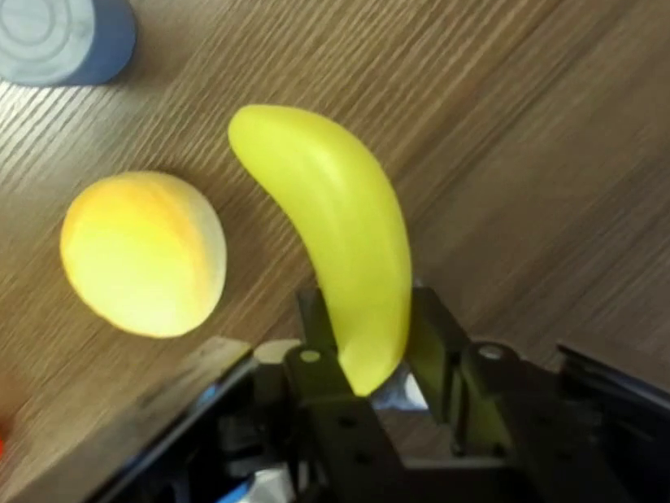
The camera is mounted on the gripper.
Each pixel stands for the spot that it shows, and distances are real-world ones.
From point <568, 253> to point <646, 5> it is 4.2 inches.
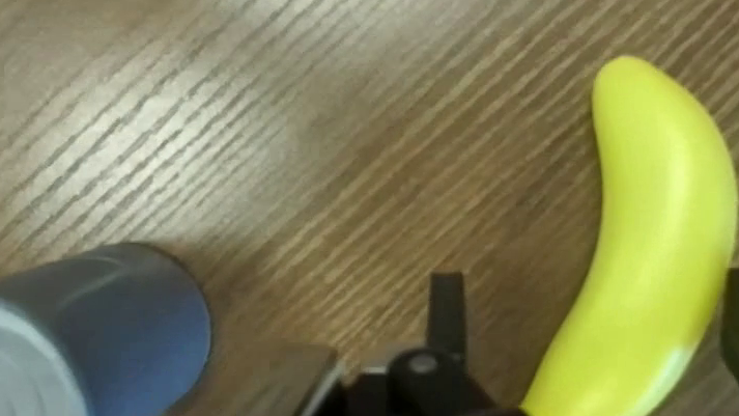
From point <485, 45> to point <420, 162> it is 1.3 inches.
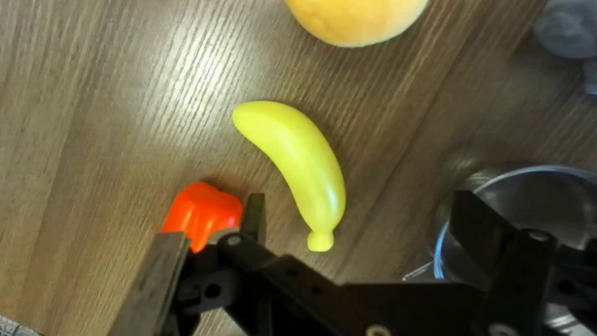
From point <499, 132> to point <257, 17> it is 5.9 inches.
